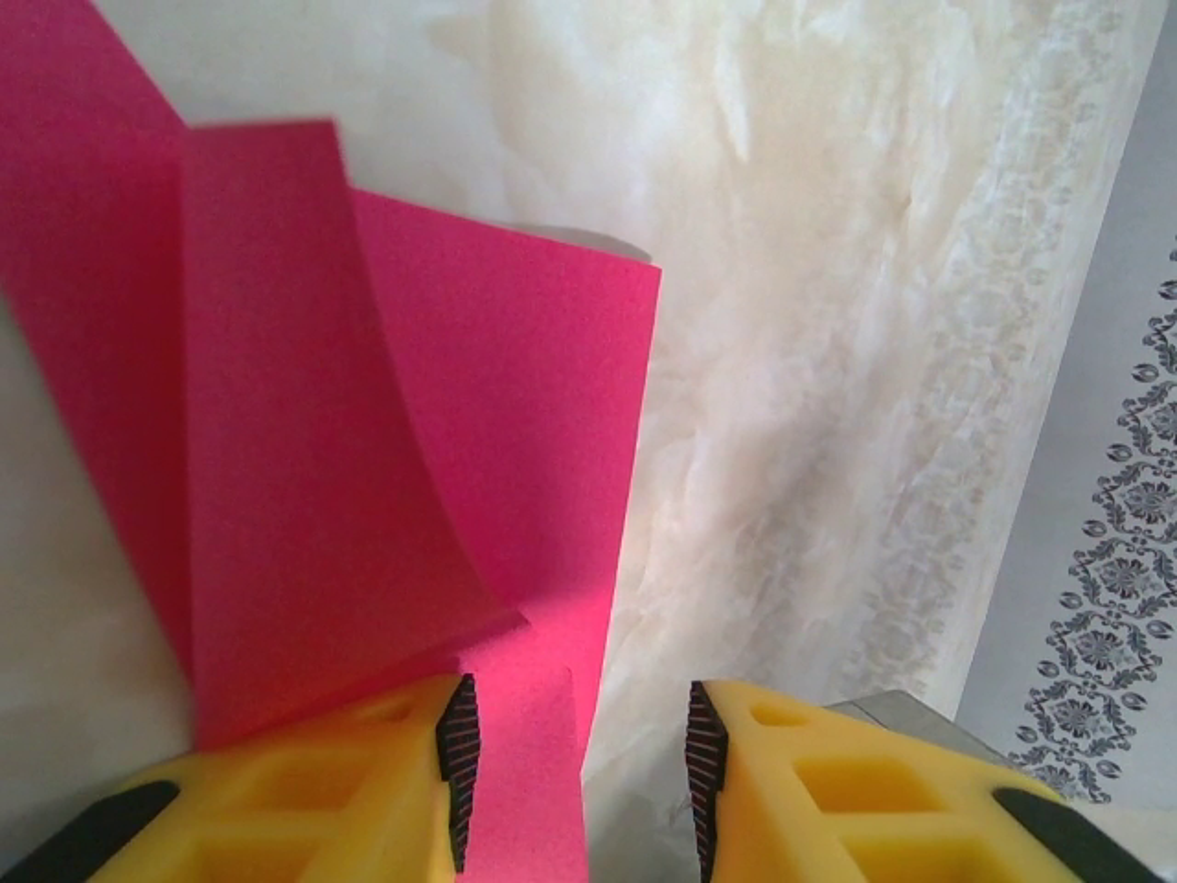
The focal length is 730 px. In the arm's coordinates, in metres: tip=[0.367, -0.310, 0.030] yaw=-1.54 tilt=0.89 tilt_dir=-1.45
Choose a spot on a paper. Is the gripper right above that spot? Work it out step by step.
Paper: at (350, 409)
Where the gripper would land: (507, 668)
Gap right in the picture ≈ -0.020 m
Gap up in the picture ≈ 0.043 m
Picture right, in the arm's axes = (cos(yaw), sin(yaw)) = (cos(-1.54), sin(-1.54)) = (0.031, -1.000)
Picture up, in the arm's axes = (-sin(yaw), cos(yaw)) = (1.000, 0.031)
Move = gap right × picture right + gap up × picture up = -0.020 × (0.031, -1.000) + 0.043 × (1.000, 0.031) = (0.042, 0.021) m
New position = tip + move = (0.367, -0.310) + (0.042, 0.021) = (0.409, -0.289) m
Length of the move = √(0.042² + 0.021²) = 0.047 m
Lined up (within 0.02 m)? 0.047 ≥ 0.02, so no
